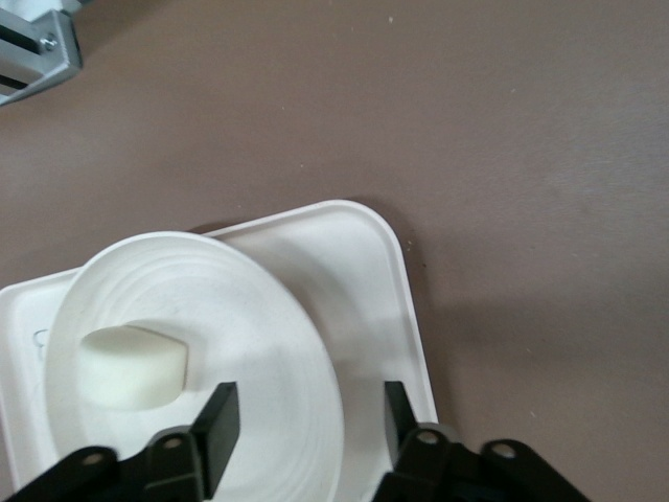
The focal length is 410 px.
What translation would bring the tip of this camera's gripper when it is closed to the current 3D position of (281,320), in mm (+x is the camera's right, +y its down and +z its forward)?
(-18, -24, 50)

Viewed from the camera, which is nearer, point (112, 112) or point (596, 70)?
point (596, 70)

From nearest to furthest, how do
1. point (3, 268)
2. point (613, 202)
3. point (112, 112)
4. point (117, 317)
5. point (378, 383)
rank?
1. point (613, 202)
2. point (378, 383)
3. point (117, 317)
4. point (112, 112)
5. point (3, 268)

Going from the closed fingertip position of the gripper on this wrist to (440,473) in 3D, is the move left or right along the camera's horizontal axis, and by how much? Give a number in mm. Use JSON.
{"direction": "right", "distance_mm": 36}

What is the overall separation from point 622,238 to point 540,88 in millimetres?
78

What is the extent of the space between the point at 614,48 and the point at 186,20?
0.227 m

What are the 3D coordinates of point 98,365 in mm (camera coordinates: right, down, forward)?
(-120, 57, 203)

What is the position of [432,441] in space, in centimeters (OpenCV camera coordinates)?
(2.6, 5.2, 11.1)

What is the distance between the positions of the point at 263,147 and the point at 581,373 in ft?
0.646

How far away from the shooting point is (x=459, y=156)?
198mm

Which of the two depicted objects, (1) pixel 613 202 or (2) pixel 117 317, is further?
(2) pixel 117 317

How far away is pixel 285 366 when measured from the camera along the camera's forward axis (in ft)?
0.708

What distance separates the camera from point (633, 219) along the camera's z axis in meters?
0.177

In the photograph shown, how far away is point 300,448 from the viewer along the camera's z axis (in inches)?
8.42

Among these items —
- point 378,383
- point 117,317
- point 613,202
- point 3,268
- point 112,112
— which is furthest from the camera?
point 3,268

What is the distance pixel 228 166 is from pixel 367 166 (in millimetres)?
82

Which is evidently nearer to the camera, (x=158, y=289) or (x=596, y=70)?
(x=596, y=70)

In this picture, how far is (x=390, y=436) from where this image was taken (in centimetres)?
13.8

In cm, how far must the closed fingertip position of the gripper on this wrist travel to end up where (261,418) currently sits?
7.2

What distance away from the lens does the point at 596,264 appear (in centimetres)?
18.2

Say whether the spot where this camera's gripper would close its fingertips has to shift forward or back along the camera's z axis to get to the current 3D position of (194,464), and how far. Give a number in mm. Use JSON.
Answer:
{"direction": "back", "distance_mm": 63}

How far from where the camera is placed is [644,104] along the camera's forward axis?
17.5 centimetres

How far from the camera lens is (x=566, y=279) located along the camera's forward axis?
0.186 m

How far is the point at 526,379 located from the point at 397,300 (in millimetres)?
71

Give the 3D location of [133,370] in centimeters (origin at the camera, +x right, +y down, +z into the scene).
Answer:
(-10.3, 6.0, 20.4)

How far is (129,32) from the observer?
25.2cm

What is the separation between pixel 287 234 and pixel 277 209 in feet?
0.051
